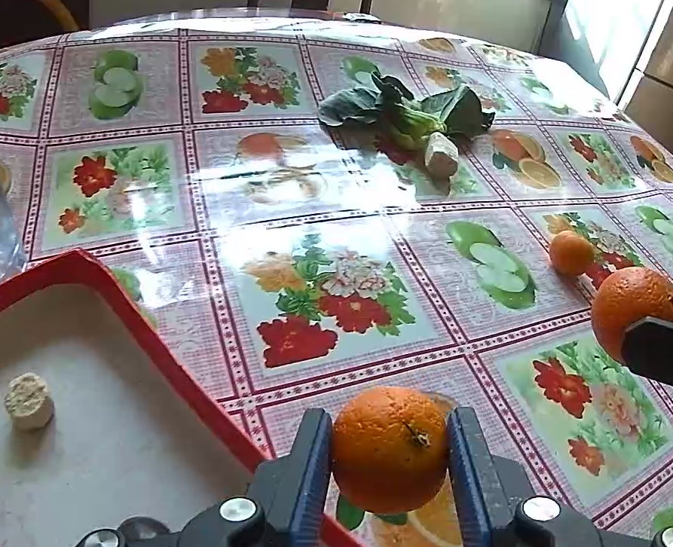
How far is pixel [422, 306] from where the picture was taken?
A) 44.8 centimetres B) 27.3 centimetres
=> B)
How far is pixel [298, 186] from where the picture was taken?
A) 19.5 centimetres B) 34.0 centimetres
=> B)
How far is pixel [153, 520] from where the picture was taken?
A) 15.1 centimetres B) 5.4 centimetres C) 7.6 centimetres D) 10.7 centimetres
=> A)
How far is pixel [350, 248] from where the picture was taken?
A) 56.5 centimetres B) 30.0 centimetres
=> B)
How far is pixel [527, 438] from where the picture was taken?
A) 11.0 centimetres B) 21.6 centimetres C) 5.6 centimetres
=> B)
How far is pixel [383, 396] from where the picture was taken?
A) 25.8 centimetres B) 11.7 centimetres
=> B)
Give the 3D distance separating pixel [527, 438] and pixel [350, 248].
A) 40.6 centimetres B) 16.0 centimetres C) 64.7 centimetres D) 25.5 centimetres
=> B)
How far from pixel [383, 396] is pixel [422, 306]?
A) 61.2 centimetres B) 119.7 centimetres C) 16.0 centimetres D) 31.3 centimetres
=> C)
